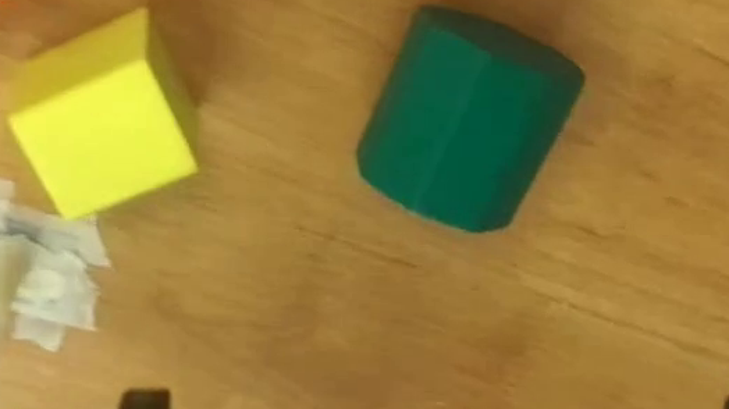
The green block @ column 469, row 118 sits 0.218 m from the camera.
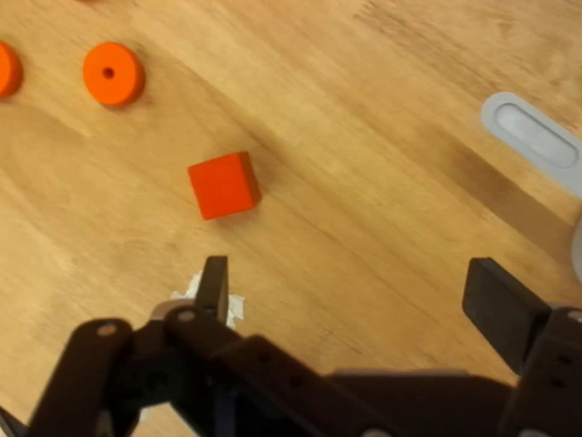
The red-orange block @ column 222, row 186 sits 0.251 m from the camera.
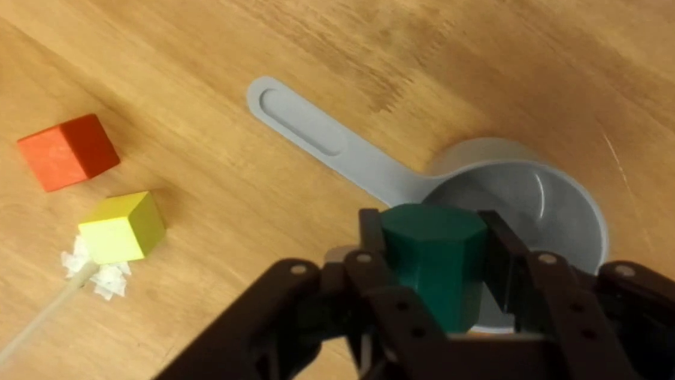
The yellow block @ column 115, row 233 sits 0.258 m from the camera.
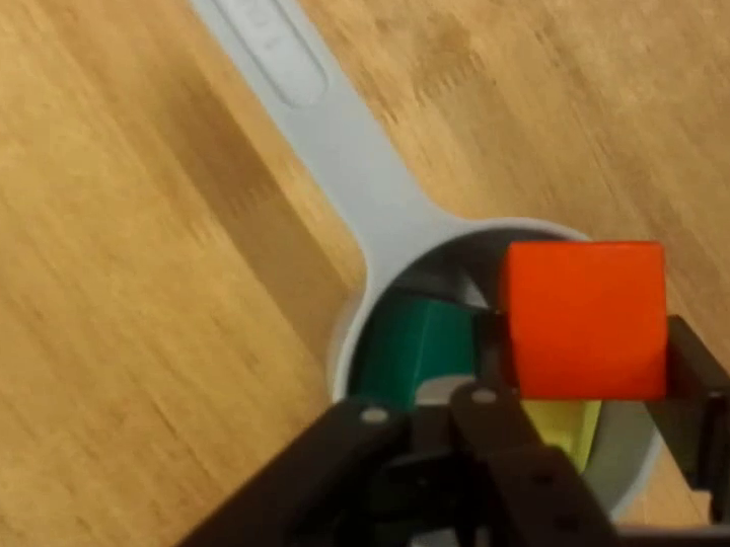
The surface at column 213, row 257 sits 0.221 m from the camera.
